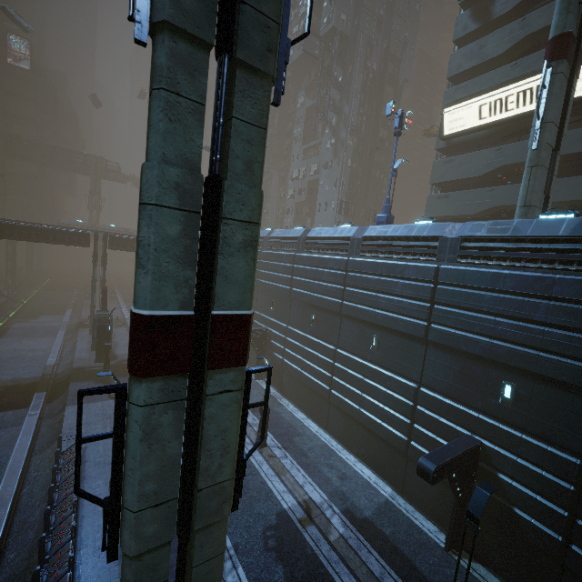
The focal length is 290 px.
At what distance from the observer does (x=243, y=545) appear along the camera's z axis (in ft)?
37.8

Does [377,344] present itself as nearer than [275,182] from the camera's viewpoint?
Yes

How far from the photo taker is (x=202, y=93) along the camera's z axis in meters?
4.82

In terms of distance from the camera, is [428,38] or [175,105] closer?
[175,105]

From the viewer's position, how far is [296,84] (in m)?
50.0

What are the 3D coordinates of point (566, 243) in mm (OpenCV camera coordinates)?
(9936, -1719, 10477)

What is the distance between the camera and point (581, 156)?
1897cm

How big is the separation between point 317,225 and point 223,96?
131 feet

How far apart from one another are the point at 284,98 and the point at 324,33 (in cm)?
1348

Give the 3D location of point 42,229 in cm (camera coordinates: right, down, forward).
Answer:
(-2544, -628, 2977)

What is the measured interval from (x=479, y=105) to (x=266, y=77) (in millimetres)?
25193

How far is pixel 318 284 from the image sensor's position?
20.9m

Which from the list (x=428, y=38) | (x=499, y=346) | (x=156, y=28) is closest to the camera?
(x=156, y=28)

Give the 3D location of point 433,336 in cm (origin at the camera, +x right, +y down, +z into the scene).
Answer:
(674, 217, 1377)

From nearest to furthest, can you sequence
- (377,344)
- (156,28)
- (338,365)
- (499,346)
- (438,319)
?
(156,28), (499,346), (438,319), (377,344), (338,365)

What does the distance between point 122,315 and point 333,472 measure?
134 ft

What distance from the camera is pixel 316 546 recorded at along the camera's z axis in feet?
38.7

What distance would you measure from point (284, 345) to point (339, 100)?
3628cm

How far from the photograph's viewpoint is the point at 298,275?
23.0 metres

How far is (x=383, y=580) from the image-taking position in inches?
427

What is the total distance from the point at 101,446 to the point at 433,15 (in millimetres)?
111947

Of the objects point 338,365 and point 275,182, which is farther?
point 275,182

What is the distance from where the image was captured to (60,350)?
30766mm
